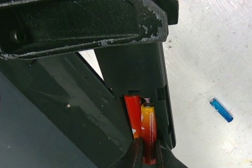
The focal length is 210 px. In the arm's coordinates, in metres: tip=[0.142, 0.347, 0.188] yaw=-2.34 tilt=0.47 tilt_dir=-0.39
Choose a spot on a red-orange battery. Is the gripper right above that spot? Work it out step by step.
Red-orange battery: pixel (149, 127)
Where the gripper would land: (173, 76)
Gap right in the image ≈ 0.001 m
Gap up in the image ≈ 0.015 m (as if seen from straight overhead; perspective puts the point's pixel below the landing spot)
Image right, in the arm's axes = (cos(yaw), sin(yaw)) = (cos(-2.34), sin(-2.34)) = (-0.696, -0.718)
Image up, in the arm's axes = (-sin(yaw), cos(yaw)) = (0.718, -0.696)
Move = gap right × image right + gap up × image up = 0.001 × (-0.696, -0.718) + 0.015 × (0.718, -0.696) = (0.010, -0.011) m
New position = tip + move = (0.142, 0.347) + (0.010, -0.011) = (0.152, 0.336) m
Length of the move = √(0.010² + (-0.011)²) = 0.015 m
Lined up (within 0.02 m)? 0.015 < 0.02, so yes
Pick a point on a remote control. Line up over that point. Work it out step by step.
Remote control: pixel (138, 68)
Where the gripper would land: (173, 76)
Gap right in the image ≈ -0.003 m
Gap up in the image ≈ 0.055 m
Image right, in the arm's axes = (cos(yaw), sin(yaw)) = (cos(-2.34), sin(-2.34)) = (-0.696, -0.718)
Image up, in the arm's axes = (-sin(yaw), cos(yaw)) = (0.718, -0.696)
Move = gap right × image right + gap up × image up = -0.003 × (-0.696, -0.718) + 0.055 × (0.718, -0.696) = (0.042, -0.036) m
New position = tip + move = (0.142, 0.347) + (0.042, -0.036) = (0.184, 0.311) m
Length of the move = √(0.042² + (-0.036)²) = 0.055 m
Lined up already (within 0.02 m)? 0.055 ≥ 0.02, so no
